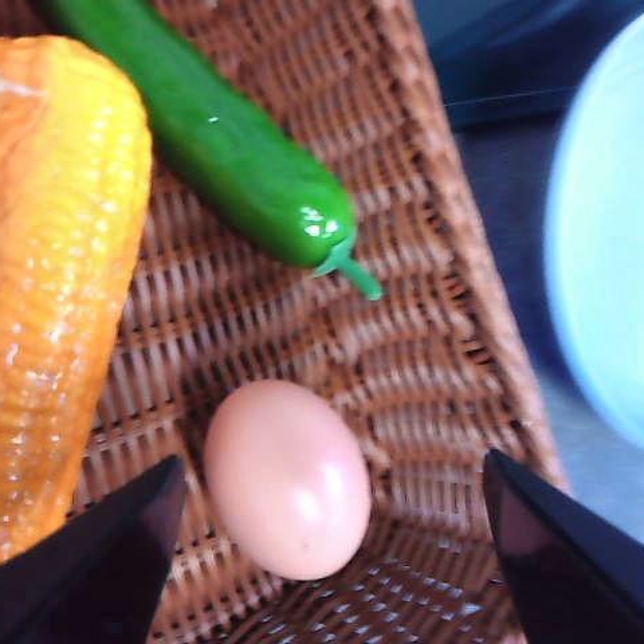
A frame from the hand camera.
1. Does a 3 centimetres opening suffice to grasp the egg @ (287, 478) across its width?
No.
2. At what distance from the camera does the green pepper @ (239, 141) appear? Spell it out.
Eighteen centimetres.
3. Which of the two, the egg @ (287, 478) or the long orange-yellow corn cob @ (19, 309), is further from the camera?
The egg.
